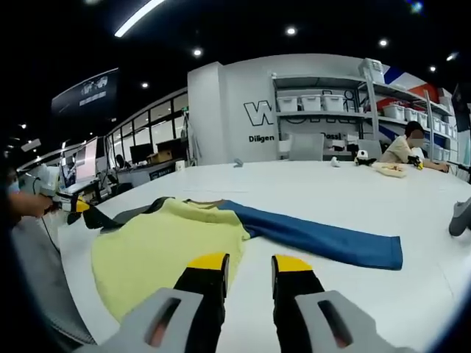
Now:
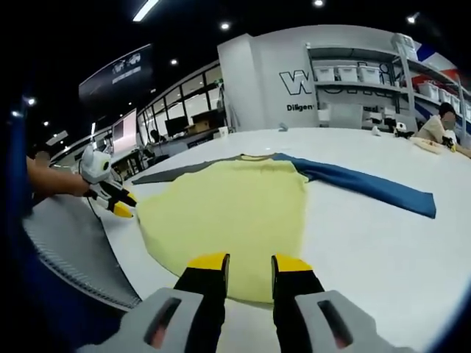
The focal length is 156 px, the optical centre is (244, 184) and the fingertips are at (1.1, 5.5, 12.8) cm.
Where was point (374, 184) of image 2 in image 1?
[327, 239]
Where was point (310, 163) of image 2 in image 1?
[256, 214]
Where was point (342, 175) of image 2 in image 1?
[289, 231]
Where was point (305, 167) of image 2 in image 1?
[248, 220]
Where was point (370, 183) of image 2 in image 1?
[322, 239]
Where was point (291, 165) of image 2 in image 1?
[235, 216]
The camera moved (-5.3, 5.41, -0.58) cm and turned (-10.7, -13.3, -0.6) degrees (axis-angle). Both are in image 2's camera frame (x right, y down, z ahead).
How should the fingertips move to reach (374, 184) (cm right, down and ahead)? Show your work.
Same point in image 1: (327, 239)
Lens distortion: too large to triangulate
Depth by eye ≈ 22.2 cm
Right of the camera ≈ 25.0 cm
Down from the camera ≈ -0.1 cm
From the fingertips = (right, down, depth) − fingertips = (25.0, -0.1, 22.2) − (1.1, 5.5, 12.8) = (23.9, -5.6, 9.4) cm
Would closing now pinch that exact spot? no
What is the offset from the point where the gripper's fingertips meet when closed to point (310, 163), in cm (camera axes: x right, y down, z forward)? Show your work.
Same point in image 1: (256, 214)
Lens distortion: too large to triangulate
Depth by eye ≈ 33.2 cm
Right of the camera ≈ 15.1 cm
Down from the camera ≈ -4.8 cm
From the fingertips = (right, down, depth) − fingertips = (15.1, -4.8, 33.2) − (1.1, 5.5, 12.8) = (14.0, -10.3, 20.4) cm
Would closing now pinch that exact spot? no
